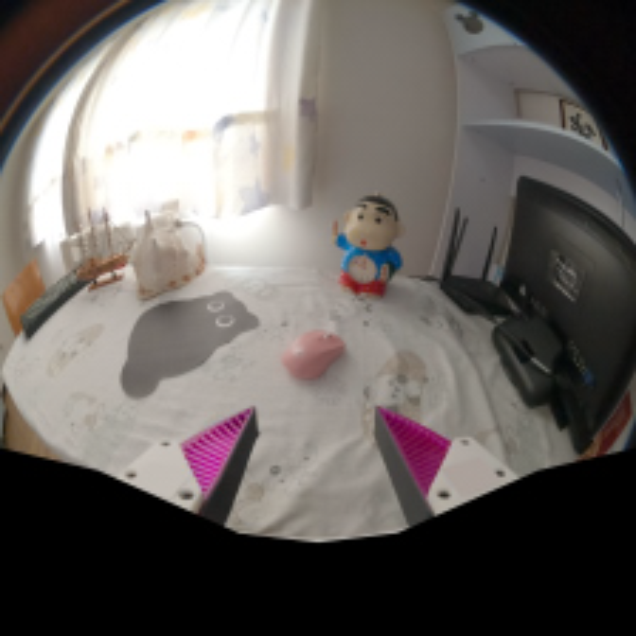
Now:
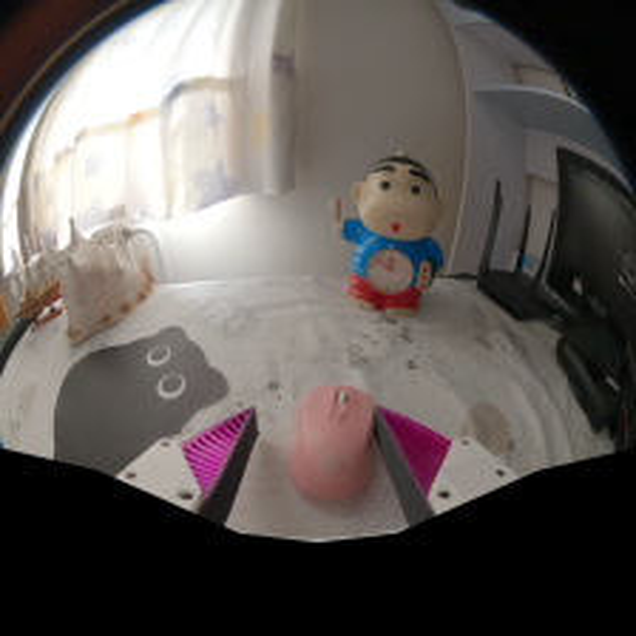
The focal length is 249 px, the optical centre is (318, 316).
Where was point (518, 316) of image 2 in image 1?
[466, 310]
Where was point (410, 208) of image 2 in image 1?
[374, 231]
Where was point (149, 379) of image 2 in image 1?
[209, 318]
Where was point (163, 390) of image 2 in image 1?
[219, 322]
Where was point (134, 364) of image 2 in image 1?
[197, 311]
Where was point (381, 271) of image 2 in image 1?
[358, 268]
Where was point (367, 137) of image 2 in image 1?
[370, 167]
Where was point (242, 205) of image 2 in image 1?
[273, 214]
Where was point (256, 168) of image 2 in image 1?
[284, 187]
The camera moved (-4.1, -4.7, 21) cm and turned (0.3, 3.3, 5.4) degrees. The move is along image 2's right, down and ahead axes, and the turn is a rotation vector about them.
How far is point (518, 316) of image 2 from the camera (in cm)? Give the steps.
In image 1: (466, 310)
Lens distortion: too large to triangulate
Depth by eye ≈ 35.1 cm
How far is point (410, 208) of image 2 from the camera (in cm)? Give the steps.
In image 1: (374, 231)
Lens distortion: too large to triangulate
Depth by eye ≈ 25.3 cm
